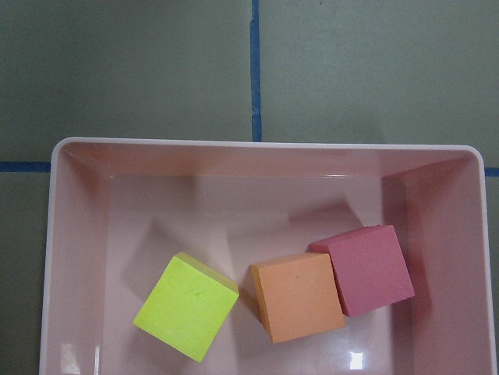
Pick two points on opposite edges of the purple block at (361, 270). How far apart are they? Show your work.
Physical size ≈ 6.1 cm
Edges: (336, 278), (402, 257)
Apparent size = √((402 - 336)² + (278 - 257)²) = 69 px
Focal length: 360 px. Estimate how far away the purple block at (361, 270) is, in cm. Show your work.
Distance from the camera = focal length · physical size / apparent size = 360 · 6.1 / 69 = 31.8 cm
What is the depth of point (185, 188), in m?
0.36
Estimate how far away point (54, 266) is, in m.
0.26
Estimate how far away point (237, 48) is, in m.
0.39
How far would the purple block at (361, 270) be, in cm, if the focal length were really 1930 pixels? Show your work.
Distance from the camera = focal length · physical size / apparent size = 1930 · 6.1 / 69 = 170.6 cm
